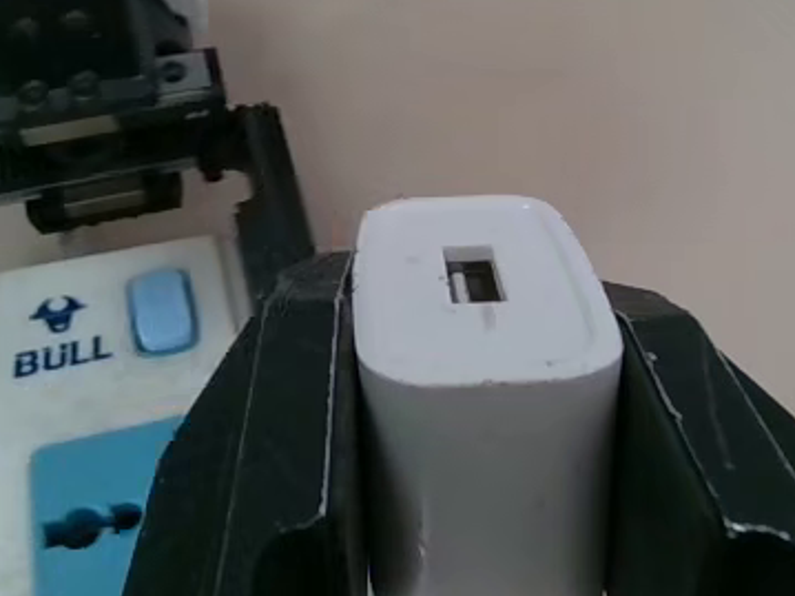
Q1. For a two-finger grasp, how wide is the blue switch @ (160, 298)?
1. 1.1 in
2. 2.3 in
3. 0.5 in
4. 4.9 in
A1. 3.

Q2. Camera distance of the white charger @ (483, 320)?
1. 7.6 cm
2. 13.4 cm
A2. 1.

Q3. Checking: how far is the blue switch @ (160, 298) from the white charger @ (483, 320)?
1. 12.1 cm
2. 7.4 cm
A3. 1.

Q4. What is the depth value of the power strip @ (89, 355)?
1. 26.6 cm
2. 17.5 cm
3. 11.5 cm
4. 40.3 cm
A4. 2.

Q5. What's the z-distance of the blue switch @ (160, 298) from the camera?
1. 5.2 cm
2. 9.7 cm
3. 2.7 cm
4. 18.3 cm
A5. 4.

